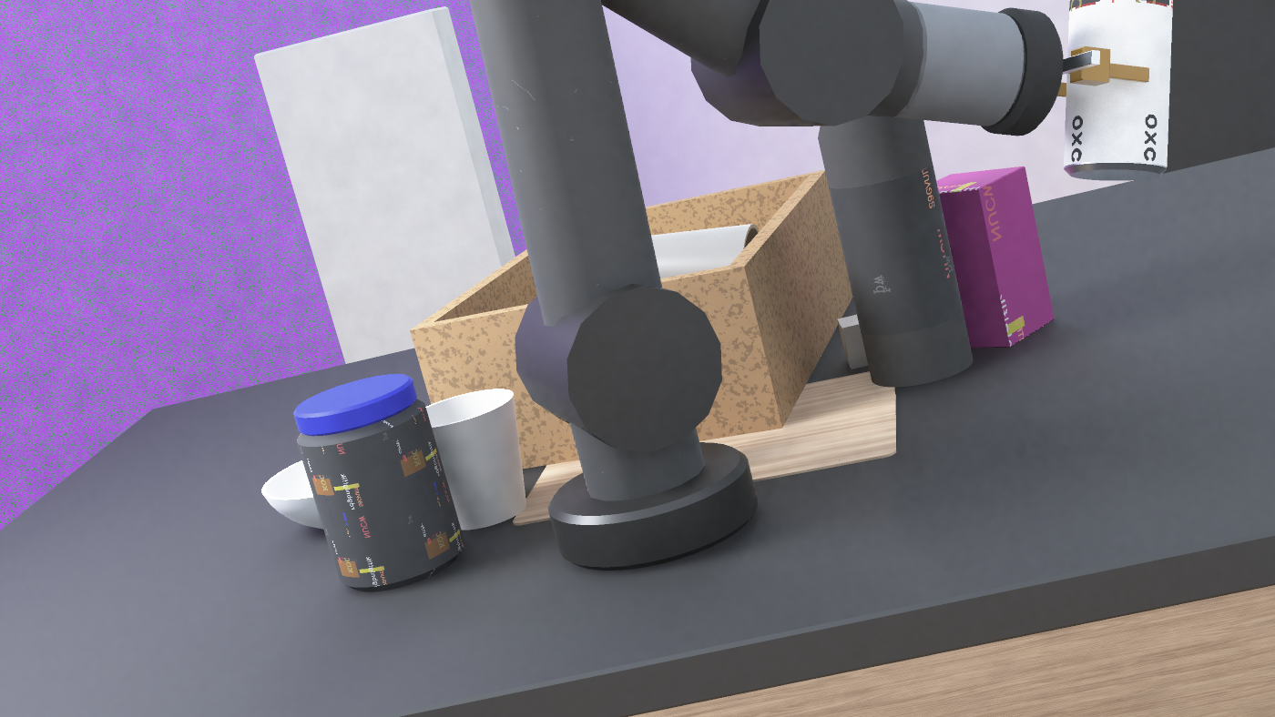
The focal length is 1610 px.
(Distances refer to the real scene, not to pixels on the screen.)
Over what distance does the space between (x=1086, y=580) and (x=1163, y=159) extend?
374 mm

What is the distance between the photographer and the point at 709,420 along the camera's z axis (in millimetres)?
1152

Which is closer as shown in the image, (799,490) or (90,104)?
(799,490)

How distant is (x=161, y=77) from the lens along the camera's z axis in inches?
139.96

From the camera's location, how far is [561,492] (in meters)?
1.001

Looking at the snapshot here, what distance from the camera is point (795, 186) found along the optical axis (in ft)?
4.791

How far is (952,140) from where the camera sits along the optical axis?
13.278 ft

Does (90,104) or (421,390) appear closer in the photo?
(421,390)

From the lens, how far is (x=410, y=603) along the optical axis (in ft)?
3.224

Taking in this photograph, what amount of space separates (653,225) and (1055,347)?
45.8 centimetres

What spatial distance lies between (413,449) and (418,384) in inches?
23.20

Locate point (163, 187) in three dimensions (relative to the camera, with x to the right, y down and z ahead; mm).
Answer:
(-1048, -378, 3549)

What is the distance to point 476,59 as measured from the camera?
4.274m

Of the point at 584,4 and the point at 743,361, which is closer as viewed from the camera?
the point at 584,4

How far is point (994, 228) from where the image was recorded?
1.186m

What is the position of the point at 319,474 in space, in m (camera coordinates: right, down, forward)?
(-0.199, 0.073, 1.003)

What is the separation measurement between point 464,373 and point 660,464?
0.285m
